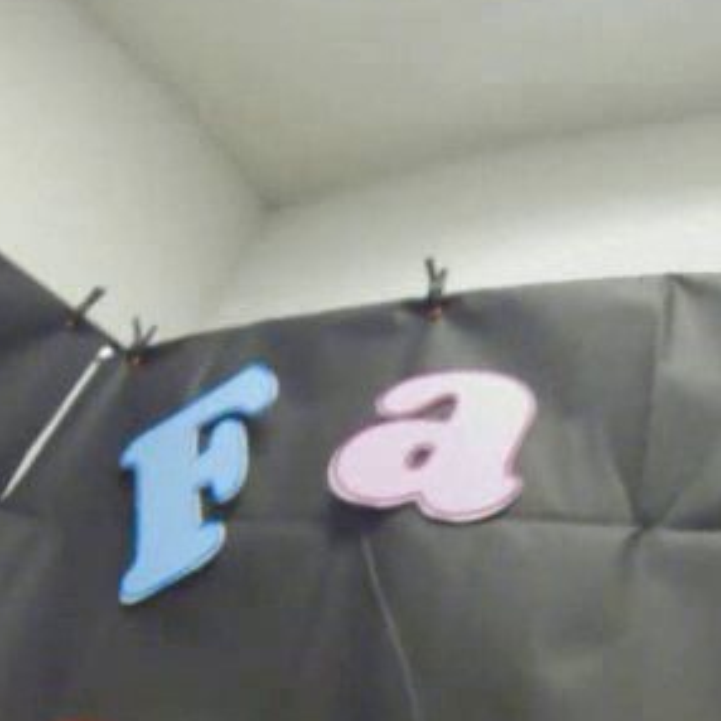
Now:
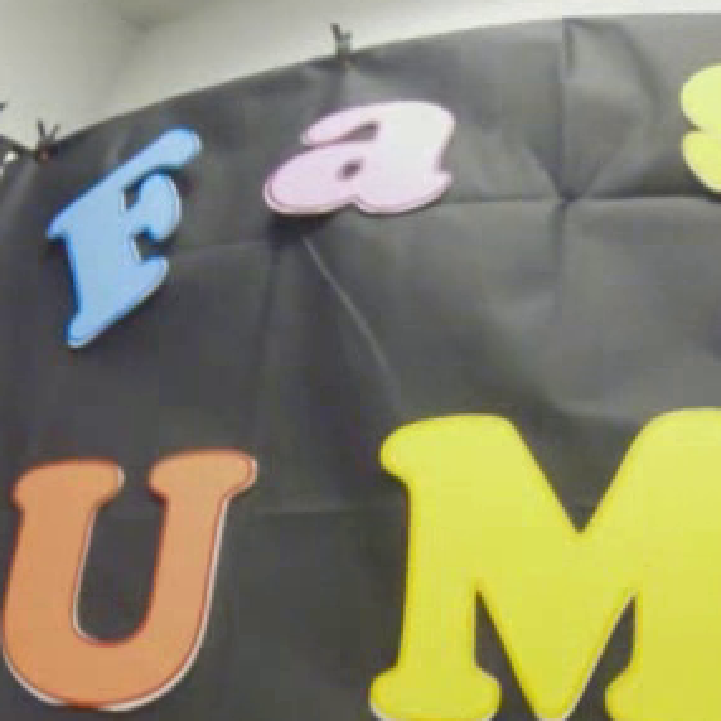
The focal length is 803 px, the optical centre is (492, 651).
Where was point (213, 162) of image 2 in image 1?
[288, 413]
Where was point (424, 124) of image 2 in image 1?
[503, 407]
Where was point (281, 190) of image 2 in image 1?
[345, 471]
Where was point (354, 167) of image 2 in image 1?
[423, 454]
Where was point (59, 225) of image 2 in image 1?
[132, 453]
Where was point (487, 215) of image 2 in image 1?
[553, 540]
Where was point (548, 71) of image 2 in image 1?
[641, 348]
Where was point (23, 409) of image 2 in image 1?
[67, 656]
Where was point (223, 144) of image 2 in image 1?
[301, 392]
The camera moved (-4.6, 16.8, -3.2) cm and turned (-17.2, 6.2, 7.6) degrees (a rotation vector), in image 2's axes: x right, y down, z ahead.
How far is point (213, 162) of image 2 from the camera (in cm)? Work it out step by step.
In image 1: (288, 413)
Lens distortion: too large to triangulate
Depth ~ 83.6 cm
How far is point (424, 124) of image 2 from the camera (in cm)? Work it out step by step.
In image 1: (503, 407)
Lens distortion: too large to triangulate
Depth ~ 77.0 cm
